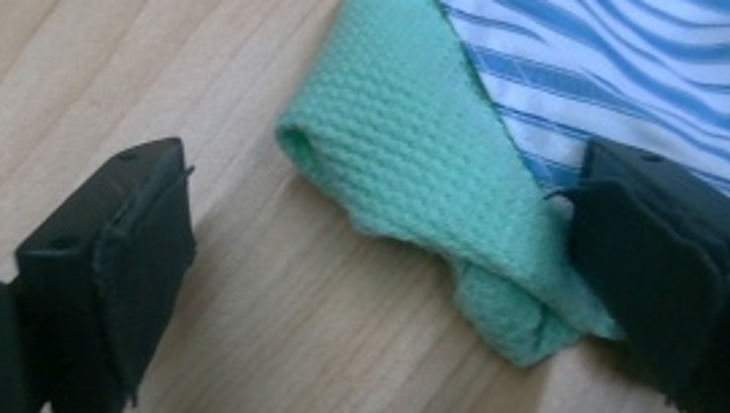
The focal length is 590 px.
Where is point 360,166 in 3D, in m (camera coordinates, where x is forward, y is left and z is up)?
(0.089, 0.001, 0.006)

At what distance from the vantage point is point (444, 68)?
0.317 ft

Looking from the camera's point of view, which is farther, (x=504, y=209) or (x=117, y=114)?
(x=117, y=114)

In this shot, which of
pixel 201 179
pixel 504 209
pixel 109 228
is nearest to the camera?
pixel 109 228

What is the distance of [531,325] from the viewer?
93 millimetres

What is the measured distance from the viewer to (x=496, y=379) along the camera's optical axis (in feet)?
0.335

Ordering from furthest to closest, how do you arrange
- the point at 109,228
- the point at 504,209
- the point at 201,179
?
1. the point at 201,179
2. the point at 504,209
3. the point at 109,228

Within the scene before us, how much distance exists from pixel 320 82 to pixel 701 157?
0.064m

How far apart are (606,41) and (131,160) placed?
0.277 feet

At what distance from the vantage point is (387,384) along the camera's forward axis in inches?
3.90

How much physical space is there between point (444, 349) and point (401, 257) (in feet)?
0.059

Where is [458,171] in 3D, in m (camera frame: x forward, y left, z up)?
(0.089, -0.014, 0.005)

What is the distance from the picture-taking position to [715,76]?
110 millimetres

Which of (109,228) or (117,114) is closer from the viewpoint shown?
(109,228)

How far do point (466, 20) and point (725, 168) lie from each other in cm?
5.0

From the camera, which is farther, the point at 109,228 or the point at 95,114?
the point at 95,114

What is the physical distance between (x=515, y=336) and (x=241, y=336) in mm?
45

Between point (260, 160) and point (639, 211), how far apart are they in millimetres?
67

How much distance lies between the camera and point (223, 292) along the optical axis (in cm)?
10.1

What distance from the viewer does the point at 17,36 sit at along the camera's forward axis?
117mm

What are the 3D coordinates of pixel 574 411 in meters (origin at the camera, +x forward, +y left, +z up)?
(0.102, -0.035, -0.035)

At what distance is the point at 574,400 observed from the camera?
103 mm

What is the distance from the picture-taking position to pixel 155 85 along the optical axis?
11.7cm
